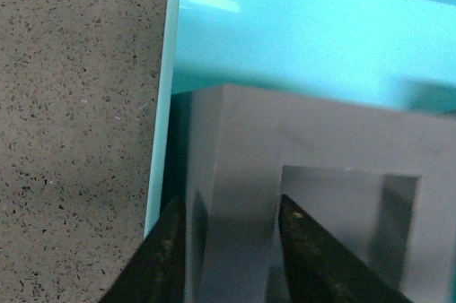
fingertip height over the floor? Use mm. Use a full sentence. The tool tip's height over the floor is 112 millimetres.
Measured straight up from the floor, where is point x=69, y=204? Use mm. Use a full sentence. Measured up from the floor, point x=69, y=204 is at 0 millimetres.
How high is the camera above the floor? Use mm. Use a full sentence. The camera is 212 millimetres above the floor.
